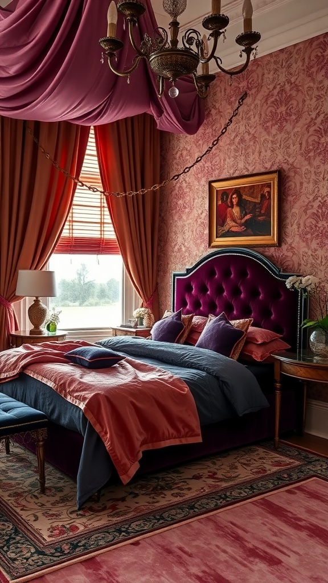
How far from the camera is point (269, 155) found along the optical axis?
4.84m

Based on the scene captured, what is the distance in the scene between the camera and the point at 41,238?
5453mm

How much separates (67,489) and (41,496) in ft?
0.55

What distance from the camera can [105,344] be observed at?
4855mm

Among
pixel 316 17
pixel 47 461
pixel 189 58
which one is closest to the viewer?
pixel 189 58

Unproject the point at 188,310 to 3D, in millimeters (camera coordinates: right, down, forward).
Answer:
(248, 185, 5520)

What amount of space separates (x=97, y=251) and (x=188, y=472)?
3.13 m

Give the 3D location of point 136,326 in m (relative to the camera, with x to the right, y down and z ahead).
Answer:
(-0.28, 0.37, 5.80)

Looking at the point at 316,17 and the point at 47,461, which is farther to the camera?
the point at 316,17

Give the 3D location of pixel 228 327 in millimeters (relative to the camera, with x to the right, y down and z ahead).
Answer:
(513, 282, 4379)

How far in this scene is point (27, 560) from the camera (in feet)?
8.20

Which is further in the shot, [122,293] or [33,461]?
[122,293]

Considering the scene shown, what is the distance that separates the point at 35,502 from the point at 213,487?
3.43 ft

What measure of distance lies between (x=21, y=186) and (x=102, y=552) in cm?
375

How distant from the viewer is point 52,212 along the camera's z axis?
559cm

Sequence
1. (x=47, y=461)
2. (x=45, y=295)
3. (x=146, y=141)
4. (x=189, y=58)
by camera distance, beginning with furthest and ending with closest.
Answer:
(x=146, y=141), (x=45, y=295), (x=47, y=461), (x=189, y=58)

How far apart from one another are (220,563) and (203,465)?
1.21m

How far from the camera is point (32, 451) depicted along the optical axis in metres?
3.82

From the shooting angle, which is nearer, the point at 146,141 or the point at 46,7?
the point at 46,7

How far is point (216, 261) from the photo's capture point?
5.21 meters

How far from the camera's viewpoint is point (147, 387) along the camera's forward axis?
334 cm

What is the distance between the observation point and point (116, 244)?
20.3 ft

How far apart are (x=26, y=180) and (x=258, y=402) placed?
310 centimetres
